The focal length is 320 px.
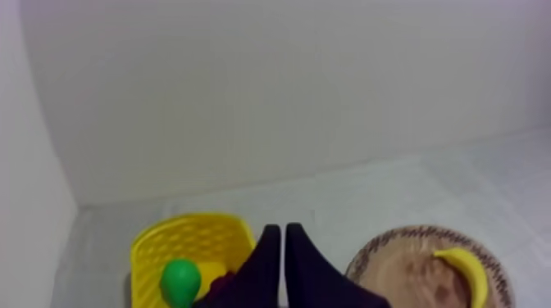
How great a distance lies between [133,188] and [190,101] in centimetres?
26.4

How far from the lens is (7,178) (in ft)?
1.376

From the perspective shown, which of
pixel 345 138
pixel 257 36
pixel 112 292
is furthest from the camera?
pixel 345 138

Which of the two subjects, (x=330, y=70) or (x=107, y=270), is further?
(x=330, y=70)

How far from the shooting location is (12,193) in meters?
0.422

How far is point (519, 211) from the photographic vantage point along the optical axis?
0.533 m

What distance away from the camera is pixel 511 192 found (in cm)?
58.6

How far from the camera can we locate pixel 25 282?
0.390 m

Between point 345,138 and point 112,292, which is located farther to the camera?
point 345,138

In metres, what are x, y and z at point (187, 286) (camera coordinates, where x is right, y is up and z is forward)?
(-0.130, -0.193, 0.431)

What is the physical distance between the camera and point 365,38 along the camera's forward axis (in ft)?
2.054

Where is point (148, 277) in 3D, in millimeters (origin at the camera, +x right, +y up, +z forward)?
(-193, -185, 434)

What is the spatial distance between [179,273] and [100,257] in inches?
10.48

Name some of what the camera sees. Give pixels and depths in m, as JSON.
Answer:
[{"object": "pear", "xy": [180, 281], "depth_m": 0.430}, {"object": "banana", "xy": [467, 269], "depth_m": 0.437}, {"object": "basket", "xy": [189, 221], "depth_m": 0.493}]

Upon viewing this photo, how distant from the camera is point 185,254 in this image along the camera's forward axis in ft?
1.631

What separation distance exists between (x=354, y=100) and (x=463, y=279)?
0.440 meters

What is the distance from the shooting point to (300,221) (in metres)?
0.631
